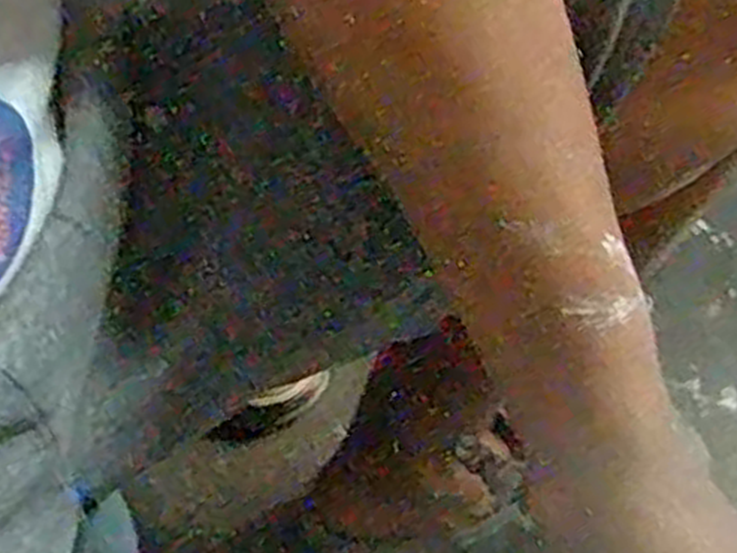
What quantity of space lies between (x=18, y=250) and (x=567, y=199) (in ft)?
0.577

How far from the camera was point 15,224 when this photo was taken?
12.60 inches

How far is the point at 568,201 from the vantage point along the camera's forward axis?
321 mm

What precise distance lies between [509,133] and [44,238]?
15.4 cm

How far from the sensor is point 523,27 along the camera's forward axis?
1.019 ft

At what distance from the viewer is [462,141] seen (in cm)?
32.3

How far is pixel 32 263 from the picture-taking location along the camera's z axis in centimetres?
32.6

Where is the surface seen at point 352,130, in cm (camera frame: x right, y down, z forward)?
(-0.5, -4.9, 34.1)

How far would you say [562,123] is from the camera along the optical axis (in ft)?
1.041

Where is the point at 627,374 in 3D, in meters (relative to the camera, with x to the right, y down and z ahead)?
(0.085, 0.032, 0.325)

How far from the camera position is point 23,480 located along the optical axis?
1.158ft

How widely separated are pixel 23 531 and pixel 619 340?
230 mm

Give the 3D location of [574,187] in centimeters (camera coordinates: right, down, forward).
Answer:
(6.7, -2.9, 32.2)

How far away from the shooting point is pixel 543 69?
31.3 centimetres

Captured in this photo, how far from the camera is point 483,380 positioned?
367 millimetres
